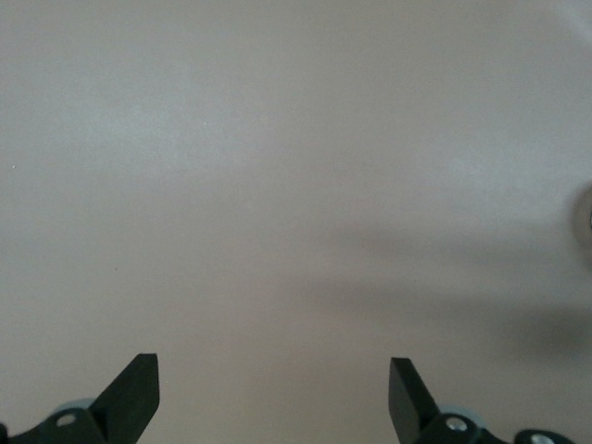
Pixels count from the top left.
Q: How far from the camera would you say the spot at (x=572, y=157) is? Answer in a sentence.
A: It's roughly 59.9 cm from the lens.
Q: Find the depth of the spot at (x=143, y=126). Tell me briefly.
A: Depth: 57.3 cm.
Q: Along the viewing direction, how far away is the spot at (x=2, y=357)? Answer in a sentence.
A: I'd say 59.3 cm.
